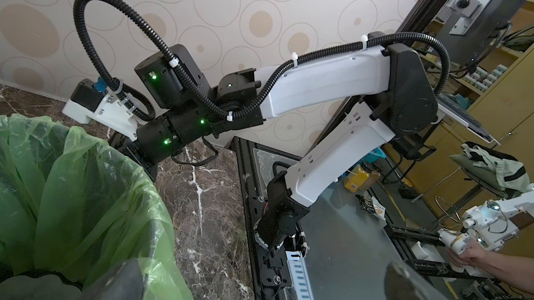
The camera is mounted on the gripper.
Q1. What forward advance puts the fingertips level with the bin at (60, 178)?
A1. 12 centimetres

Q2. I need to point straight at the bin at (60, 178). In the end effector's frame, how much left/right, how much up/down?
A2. 18 centimetres to the left / 5 centimetres down

